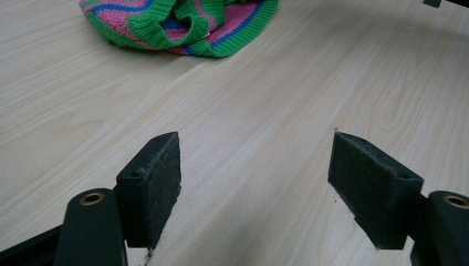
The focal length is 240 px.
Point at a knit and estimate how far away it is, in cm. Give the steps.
Position in the image: (199, 28)
Endpoints: (96, 28), (261, 28)
Span in pixels = 261 − 96 = 165 px
Physical span ≈ 15.9 cm
Distance = focal length × physical span / span in pixels = 240 × 15.9 / 165 = 23.1 cm
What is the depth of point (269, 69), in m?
0.222
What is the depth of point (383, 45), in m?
0.263
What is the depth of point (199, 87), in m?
0.200
